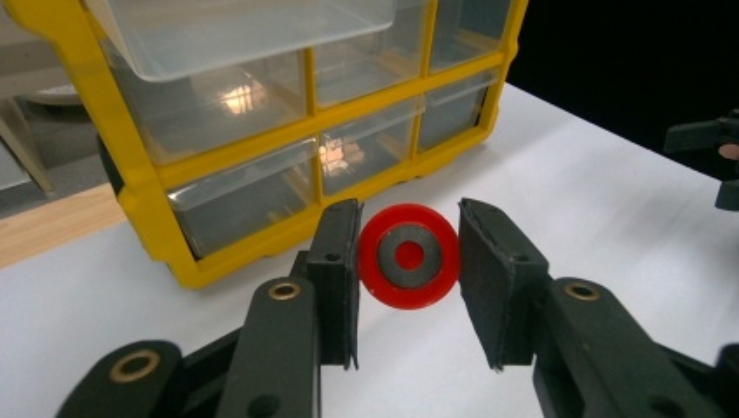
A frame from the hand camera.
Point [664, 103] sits 90.1 cm from the camera.
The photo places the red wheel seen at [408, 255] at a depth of 9.2 cm.
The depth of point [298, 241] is 35.3 cm.
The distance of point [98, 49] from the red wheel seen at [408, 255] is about 18.1 cm.
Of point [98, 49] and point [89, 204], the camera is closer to point [98, 49].
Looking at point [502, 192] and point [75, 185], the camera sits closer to point [502, 192].
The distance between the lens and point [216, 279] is 32.3 cm.
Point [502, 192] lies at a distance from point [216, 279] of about 31.0 cm.
